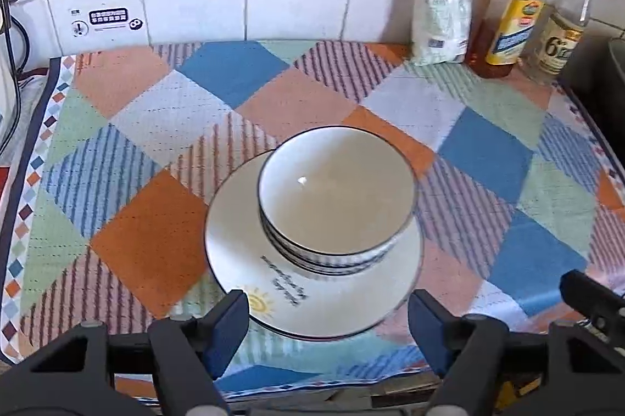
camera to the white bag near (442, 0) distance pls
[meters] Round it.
0.53 m
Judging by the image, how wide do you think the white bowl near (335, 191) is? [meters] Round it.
0.12 m
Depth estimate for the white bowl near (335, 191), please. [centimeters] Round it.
31 cm
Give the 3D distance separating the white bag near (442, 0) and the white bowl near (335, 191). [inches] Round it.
16 in
